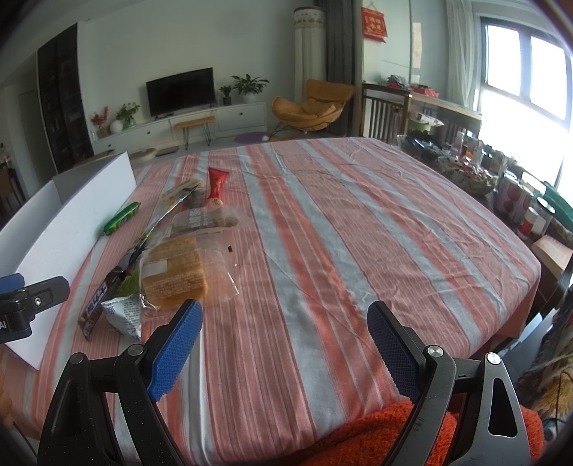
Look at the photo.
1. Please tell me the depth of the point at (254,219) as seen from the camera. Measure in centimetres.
~36.8 cm.
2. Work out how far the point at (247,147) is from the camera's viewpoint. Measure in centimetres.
~67.8 cm.
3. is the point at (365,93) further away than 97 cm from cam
Yes.
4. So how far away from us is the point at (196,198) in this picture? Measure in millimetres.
~393 mm.
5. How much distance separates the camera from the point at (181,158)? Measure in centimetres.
~63.6 cm.
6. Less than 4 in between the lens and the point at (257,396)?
No.
